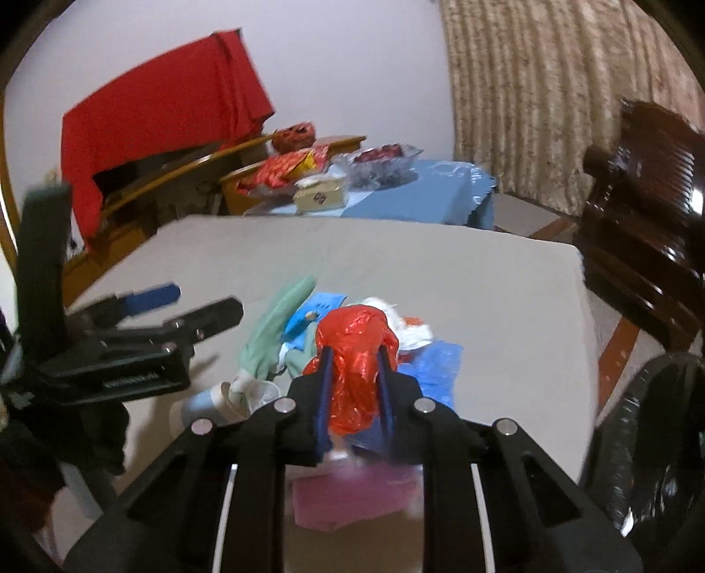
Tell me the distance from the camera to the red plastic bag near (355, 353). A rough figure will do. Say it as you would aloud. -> Five inches
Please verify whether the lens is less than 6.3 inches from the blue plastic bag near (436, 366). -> No
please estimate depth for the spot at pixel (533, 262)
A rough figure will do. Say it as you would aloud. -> Thirteen inches
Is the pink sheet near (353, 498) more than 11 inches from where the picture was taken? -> No
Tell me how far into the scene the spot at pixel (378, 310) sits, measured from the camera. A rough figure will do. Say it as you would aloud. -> Five inches
